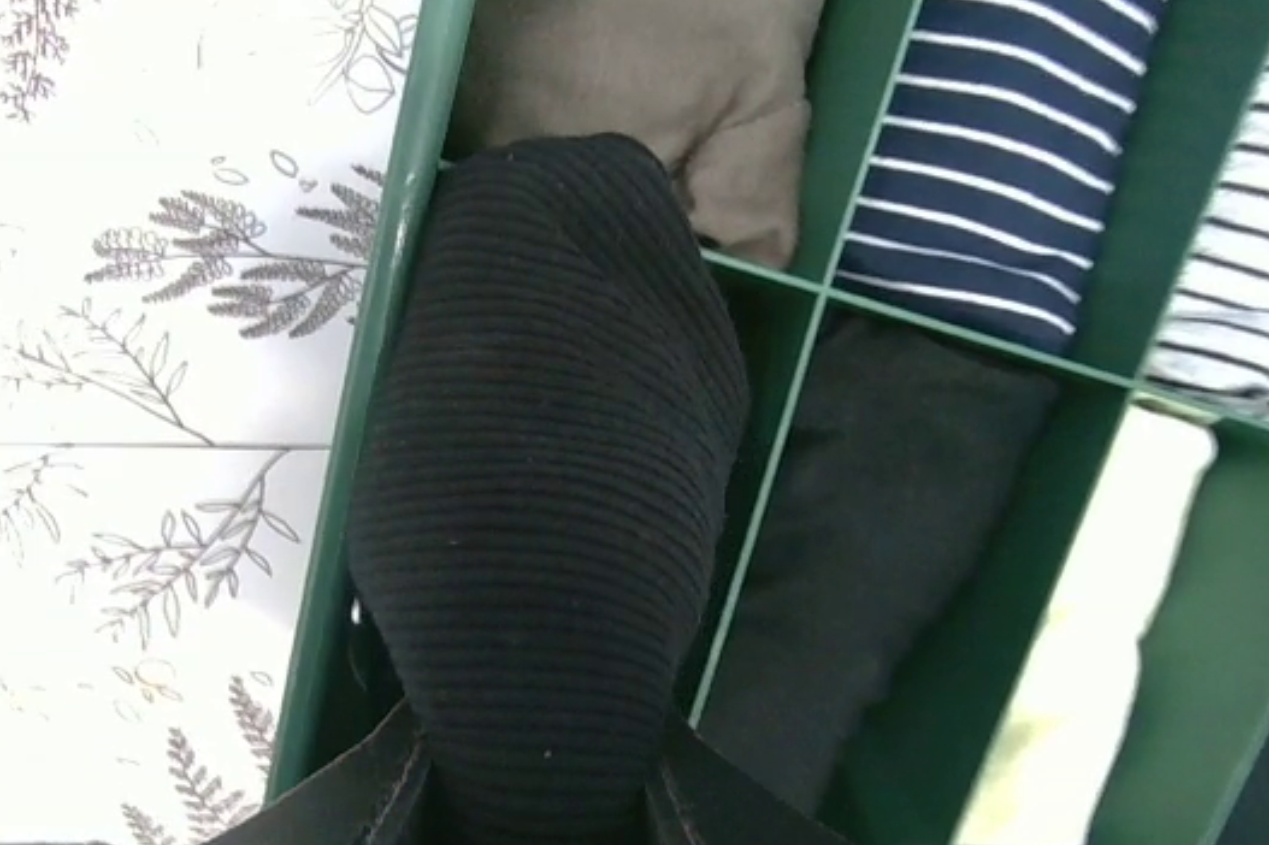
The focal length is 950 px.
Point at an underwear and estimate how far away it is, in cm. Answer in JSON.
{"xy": [547, 509], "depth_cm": 10.6}
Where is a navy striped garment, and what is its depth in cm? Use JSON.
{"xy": [1017, 123], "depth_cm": 14.3}
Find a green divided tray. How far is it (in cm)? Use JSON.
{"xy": [331, 523], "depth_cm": 11.4}
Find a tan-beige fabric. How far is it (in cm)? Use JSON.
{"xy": [668, 75], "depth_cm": 13.0}
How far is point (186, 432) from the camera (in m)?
0.188
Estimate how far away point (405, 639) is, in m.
0.106
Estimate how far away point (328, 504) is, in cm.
11.4
